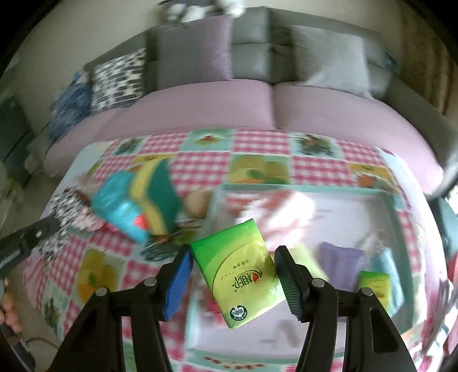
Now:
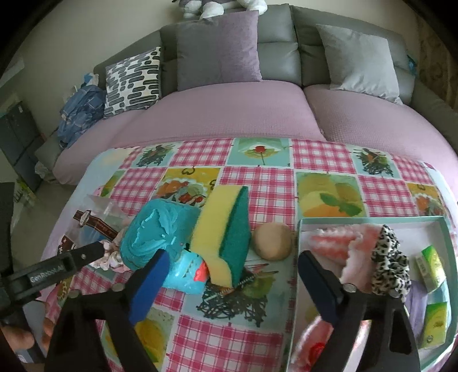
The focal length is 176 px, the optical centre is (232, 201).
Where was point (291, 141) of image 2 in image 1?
[237, 130]
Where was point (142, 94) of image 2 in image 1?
[126, 93]
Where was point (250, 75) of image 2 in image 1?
[222, 75]
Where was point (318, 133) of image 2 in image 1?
[269, 123]
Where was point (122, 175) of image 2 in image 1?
[102, 163]
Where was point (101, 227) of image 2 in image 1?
[83, 198]
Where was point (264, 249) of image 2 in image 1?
[192, 209]
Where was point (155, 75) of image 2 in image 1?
[139, 75]
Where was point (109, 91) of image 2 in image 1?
[96, 89]
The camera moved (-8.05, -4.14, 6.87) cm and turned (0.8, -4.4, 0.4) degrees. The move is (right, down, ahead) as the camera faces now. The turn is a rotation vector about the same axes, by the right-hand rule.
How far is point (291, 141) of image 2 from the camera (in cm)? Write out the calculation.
In image 1: (237, 130)
Lens distortion: too large to triangulate
Depth: about 32.9 cm
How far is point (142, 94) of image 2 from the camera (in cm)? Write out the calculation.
In image 1: (126, 93)
Lens distortion: too large to triangulate
Depth: about 72.9 cm
